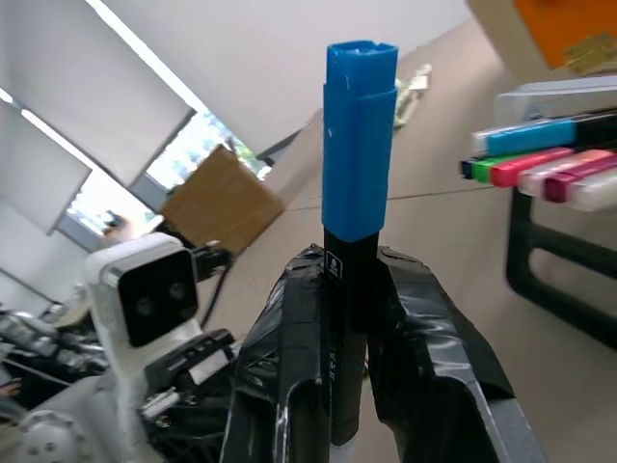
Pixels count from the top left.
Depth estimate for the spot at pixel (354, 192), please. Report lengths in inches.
2.8
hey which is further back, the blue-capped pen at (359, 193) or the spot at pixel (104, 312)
spot at pixel (104, 312)
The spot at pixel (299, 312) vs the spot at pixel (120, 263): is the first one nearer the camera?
Yep
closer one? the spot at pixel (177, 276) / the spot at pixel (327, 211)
spot at pixel (327, 211)
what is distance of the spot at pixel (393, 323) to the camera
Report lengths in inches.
2.6
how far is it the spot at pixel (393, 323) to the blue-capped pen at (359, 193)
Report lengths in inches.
1.0
